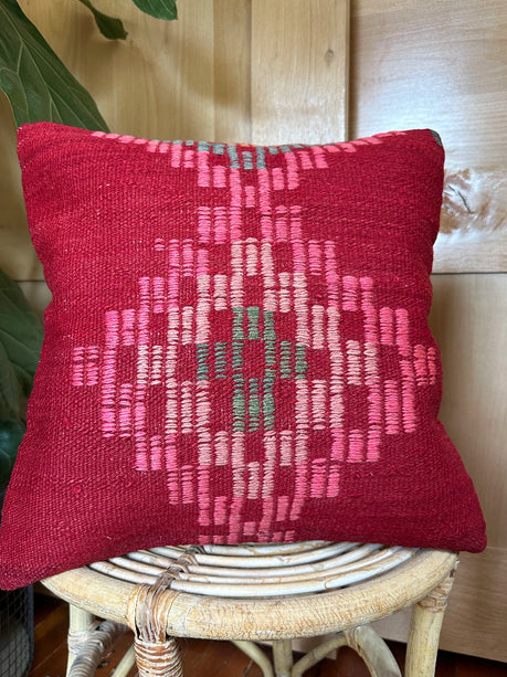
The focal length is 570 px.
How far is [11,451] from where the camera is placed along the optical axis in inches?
30.4

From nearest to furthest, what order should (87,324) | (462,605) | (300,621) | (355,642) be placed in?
(300,621)
(87,324)
(355,642)
(462,605)

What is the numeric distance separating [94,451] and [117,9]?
82 centimetres

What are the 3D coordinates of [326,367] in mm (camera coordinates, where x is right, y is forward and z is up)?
(60, 466, -24)

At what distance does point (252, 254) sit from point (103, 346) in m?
0.14

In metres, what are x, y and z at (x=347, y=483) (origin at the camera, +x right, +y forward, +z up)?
(0.08, 0.47, -0.12)

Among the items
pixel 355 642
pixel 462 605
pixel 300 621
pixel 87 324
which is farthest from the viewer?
pixel 462 605

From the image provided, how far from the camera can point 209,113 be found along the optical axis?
913mm

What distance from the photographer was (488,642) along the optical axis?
92 centimetres

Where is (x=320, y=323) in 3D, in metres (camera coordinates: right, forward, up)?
(0.06, 0.47, 0.01)

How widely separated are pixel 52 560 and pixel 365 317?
0.32 meters

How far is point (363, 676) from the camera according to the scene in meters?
0.90

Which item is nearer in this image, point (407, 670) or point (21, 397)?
point (407, 670)

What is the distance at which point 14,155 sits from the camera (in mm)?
1037

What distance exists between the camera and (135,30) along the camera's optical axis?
94 cm

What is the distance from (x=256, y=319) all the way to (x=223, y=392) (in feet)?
0.21

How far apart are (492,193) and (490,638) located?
70 centimetres

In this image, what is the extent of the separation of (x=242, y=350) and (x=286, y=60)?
605mm

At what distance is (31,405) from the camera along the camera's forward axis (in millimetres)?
506

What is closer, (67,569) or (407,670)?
(67,569)

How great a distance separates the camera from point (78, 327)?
466 mm

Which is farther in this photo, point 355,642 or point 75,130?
point 355,642

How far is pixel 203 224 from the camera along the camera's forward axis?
47 cm
